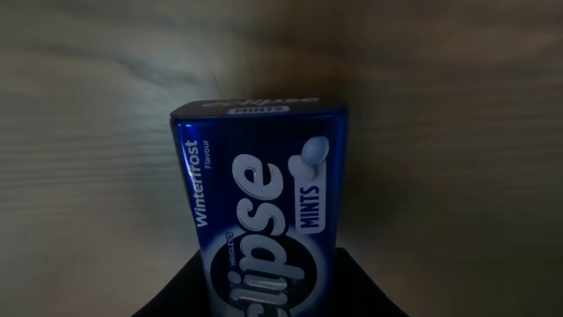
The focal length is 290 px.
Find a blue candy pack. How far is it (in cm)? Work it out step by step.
Pixel: (260, 146)
Opposite edges: (191, 207), (337, 207)
Size in the image = 337 - 191 = 146 px
Real size ≈ 3.3 cm
Depth = focal length * real size / size in the image = 290 * 3.3 / 146 = 6.6 cm
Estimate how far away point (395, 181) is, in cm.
12.5
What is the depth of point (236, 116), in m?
0.060
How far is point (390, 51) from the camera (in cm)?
11.1
